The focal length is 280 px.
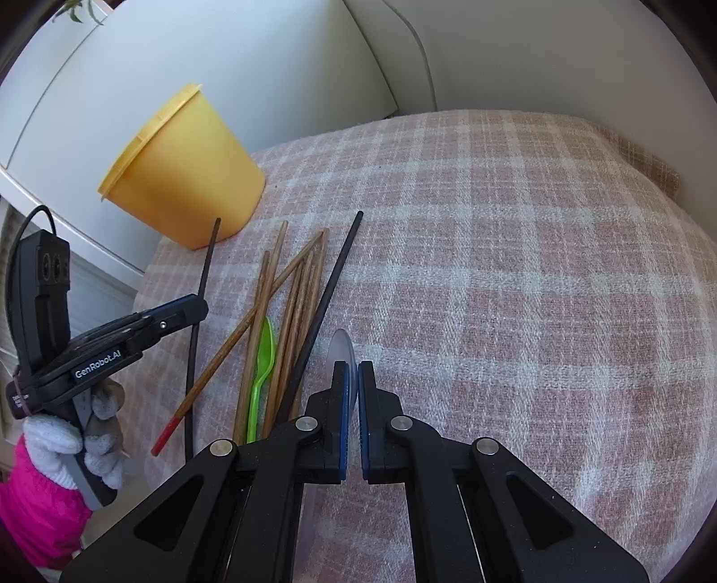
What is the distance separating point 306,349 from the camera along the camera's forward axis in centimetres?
15.2

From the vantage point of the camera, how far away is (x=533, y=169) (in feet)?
0.478

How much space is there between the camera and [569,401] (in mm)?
90

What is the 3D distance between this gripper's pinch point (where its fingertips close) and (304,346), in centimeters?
3.8

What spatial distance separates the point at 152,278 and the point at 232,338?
9.62 inches

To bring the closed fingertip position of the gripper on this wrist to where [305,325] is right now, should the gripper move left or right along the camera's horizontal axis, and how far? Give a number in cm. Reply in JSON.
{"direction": "left", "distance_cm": 3.0}

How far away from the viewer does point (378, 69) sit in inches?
15.48

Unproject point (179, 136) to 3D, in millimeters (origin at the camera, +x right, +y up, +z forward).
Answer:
(-137, 126, 156)

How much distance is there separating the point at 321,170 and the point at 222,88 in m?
0.286

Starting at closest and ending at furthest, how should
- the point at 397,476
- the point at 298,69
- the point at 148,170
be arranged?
the point at 397,476, the point at 148,170, the point at 298,69

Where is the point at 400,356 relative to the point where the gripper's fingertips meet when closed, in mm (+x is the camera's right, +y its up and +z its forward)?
(23, 7, 6)

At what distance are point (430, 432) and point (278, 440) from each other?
45 millimetres

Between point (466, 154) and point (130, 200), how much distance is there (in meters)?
0.292

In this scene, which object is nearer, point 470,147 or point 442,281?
point 442,281

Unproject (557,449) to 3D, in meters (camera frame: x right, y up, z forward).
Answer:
(0.091, -0.068, 0.083)

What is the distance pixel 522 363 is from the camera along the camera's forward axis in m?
0.108

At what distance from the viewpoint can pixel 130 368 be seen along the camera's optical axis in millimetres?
250

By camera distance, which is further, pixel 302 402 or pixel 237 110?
pixel 237 110

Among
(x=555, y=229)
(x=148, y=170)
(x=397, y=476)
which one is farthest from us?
(x=148, y=170)

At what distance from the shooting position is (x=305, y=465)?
0.214 feet

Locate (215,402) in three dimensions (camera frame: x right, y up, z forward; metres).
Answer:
(-0.102, -0.077, 0.174)

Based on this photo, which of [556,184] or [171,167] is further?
[171,167]

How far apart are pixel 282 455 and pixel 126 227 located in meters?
0.530

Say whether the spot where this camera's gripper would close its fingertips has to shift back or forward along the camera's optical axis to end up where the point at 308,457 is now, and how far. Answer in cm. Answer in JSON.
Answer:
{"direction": "back", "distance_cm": 6.1}

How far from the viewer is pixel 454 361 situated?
12.3cm

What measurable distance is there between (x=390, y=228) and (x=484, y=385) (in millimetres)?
110

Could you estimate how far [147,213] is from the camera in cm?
20.3
